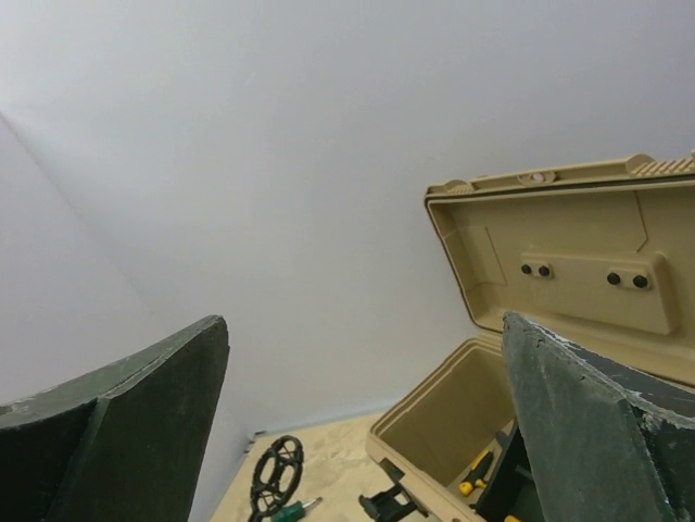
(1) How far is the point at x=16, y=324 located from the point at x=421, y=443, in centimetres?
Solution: 75.0 centimetres.
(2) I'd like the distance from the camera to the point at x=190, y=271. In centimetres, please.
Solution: 100.5 centimetres.
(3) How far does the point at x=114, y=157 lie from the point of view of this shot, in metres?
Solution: 0.921 metres.
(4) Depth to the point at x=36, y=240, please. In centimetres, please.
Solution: 94.6 centimetres.
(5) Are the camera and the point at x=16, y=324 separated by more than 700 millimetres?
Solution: Yes.
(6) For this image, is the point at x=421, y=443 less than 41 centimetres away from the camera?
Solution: No.
